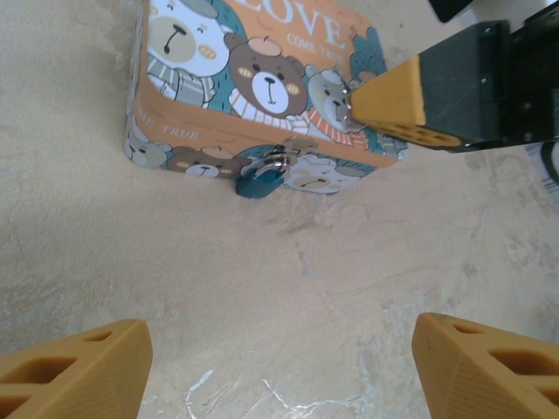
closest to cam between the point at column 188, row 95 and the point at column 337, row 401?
the point at column 188, row 95

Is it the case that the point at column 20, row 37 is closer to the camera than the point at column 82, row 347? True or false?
false

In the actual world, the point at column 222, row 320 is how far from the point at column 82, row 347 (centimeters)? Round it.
~13 centimetres

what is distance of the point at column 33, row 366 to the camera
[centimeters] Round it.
~7 centimetres

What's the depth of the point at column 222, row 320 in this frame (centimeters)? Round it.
~20 centimetres

